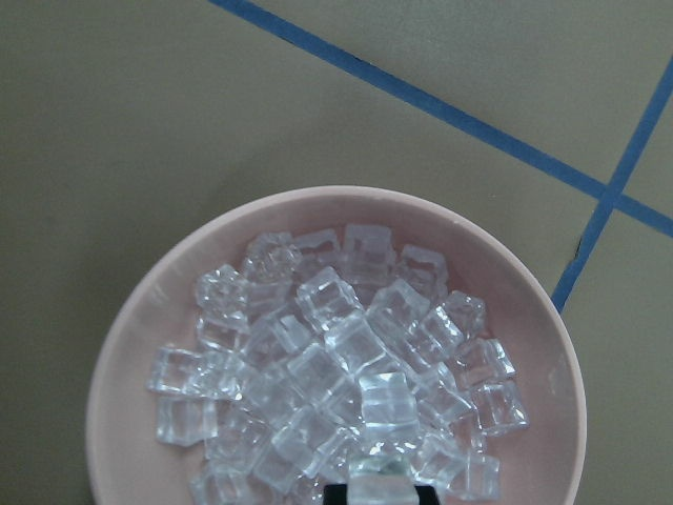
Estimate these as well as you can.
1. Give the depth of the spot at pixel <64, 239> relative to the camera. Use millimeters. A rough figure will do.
280 mm.
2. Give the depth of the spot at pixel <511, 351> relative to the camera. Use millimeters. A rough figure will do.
239 mm.
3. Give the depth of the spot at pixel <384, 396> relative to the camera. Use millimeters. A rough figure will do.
230 mm.
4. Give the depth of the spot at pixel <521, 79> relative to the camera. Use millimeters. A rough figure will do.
285 mm.
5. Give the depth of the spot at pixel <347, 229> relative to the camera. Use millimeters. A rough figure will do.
238 mm.
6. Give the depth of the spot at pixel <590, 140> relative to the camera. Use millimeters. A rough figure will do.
290 mm.
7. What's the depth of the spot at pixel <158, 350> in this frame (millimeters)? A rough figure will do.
227 mm.
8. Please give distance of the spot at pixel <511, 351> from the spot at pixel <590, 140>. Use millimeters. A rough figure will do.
142 mm.
